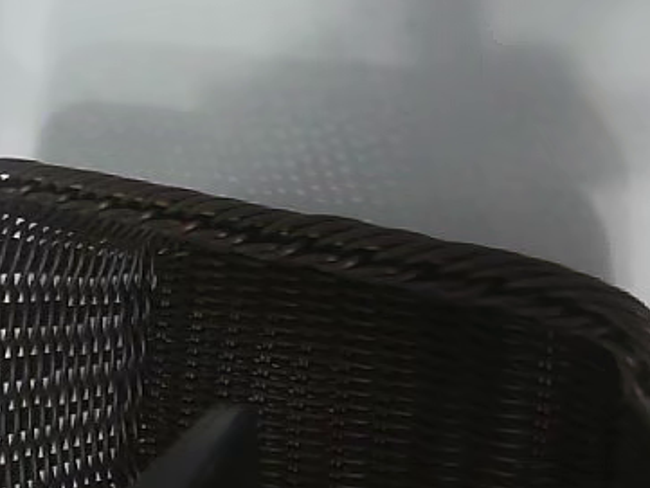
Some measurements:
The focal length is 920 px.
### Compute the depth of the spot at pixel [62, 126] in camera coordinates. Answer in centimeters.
around 48.5 centimeters

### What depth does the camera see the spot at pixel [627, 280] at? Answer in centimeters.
around 33.1 centimeters

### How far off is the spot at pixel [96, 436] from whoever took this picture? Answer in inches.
around 17.2 inches

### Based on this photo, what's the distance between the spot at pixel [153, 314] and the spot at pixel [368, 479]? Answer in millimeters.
around 131 millimeters

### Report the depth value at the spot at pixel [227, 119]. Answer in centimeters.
around 43.1 centimeters

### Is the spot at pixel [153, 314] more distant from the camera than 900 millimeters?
nope

